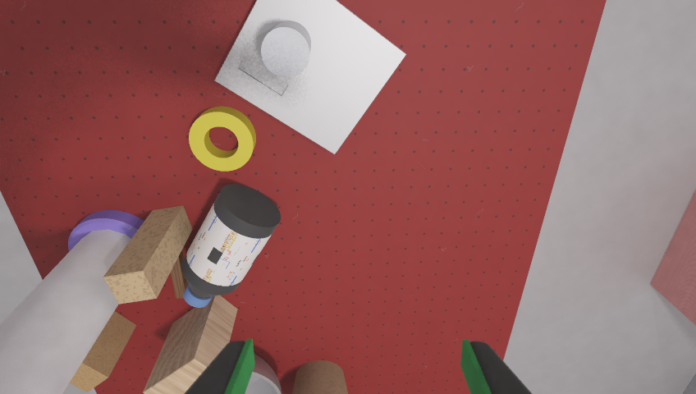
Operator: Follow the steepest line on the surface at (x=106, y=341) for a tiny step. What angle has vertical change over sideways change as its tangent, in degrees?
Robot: ~90°
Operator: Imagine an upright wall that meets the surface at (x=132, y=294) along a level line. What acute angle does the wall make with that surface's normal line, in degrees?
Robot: ~0°
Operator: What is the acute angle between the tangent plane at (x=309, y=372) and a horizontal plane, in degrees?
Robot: ~83°
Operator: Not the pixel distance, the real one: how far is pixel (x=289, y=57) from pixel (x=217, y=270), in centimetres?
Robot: ~22.0 cm
